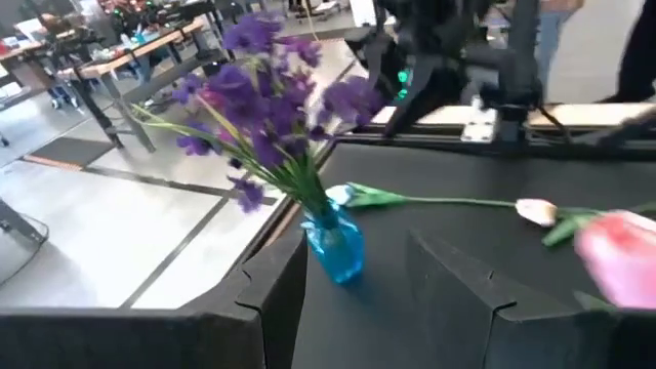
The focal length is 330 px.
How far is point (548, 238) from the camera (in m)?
0.456
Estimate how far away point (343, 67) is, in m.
3.721
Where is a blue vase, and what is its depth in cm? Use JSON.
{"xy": [335, 240], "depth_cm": 43.4}
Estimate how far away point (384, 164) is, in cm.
68.6
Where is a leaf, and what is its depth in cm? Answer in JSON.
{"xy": [572, 223], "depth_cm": 46.3}
